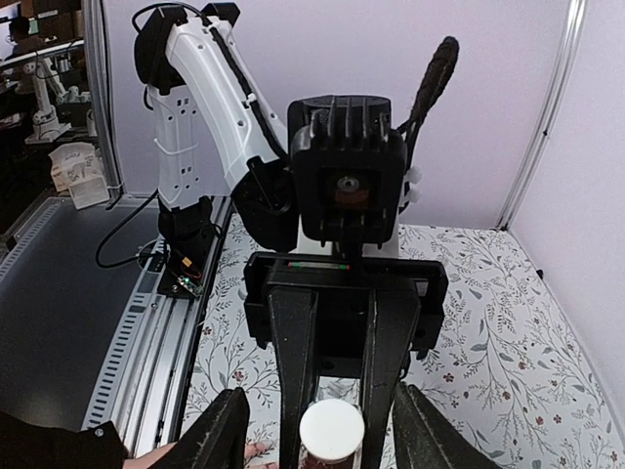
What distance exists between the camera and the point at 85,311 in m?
0.466

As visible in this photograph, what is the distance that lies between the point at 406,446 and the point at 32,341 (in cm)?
59.7

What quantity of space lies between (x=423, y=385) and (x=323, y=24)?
638 millimetres

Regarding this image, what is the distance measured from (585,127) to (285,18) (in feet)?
2.168

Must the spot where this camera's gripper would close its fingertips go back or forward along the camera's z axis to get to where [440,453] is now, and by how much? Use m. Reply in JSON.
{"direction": "back", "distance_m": 0.035}

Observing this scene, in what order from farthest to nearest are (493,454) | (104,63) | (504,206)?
(504,206) → (104,63) → (493,454)

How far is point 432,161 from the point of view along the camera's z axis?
0.731 metres

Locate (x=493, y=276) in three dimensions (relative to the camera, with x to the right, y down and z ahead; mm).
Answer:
(387, 94, 640)

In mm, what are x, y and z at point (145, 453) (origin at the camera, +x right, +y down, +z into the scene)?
(-196, 260, 296)

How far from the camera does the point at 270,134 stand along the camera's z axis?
0.287 meters

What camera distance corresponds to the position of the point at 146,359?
42.3 cm

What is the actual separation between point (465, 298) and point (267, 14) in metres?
0.652

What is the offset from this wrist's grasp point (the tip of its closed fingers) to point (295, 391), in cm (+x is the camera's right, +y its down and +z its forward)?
(-0.8, 0.5, 1.8)

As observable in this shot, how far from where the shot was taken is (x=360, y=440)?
0.067 meters

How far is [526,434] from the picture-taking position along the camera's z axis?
14.22 inches

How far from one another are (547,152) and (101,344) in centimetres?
100.2

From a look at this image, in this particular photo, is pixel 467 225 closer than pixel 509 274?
No

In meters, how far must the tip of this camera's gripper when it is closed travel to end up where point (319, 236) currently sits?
0.060

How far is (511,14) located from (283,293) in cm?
74.3

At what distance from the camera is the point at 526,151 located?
2.328 ft

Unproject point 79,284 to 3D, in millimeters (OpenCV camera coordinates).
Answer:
(-434, 98, 508)

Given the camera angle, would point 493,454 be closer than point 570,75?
Yes

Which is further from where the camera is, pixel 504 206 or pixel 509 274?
pixel 504 206

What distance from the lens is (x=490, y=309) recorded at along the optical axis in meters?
0.563

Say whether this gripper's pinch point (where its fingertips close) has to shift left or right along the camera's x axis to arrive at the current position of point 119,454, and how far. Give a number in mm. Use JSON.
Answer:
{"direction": "left", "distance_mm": 226}

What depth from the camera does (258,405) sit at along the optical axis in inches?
15.60

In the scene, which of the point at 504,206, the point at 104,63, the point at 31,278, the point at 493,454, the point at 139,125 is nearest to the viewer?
the point at 493,454
